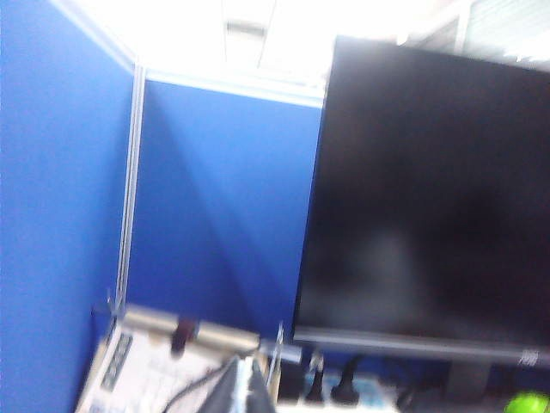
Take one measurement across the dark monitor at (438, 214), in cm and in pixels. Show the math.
Physical size ≈ 36.2 cm
Edge pixels: (419, 355), (460, 57)
Size in the image = √((460 - 419)² + (355 - 57)²) = 301 px
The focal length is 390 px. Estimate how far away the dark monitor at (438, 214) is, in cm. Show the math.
Distance = focal length · physical size / size in the image = 390 · 36.2 / 301 = 46.9 cm
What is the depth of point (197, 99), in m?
0.561
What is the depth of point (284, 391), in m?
0.527
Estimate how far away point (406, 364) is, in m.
0.657
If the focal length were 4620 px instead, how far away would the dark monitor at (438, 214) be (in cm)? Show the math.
Distance = focal length · physical size / size in the image = 4620 · 36.2 / 301 = 555.6 cm
